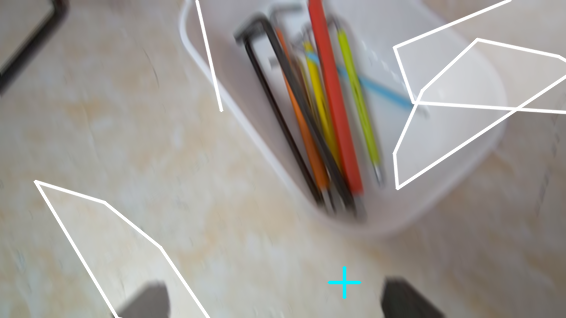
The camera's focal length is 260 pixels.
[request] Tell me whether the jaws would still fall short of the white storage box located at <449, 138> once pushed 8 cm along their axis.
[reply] Yep.
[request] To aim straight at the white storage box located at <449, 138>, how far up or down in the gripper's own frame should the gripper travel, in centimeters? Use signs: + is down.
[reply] -0.3
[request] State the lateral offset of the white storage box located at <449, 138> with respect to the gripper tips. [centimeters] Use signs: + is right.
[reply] 15.5
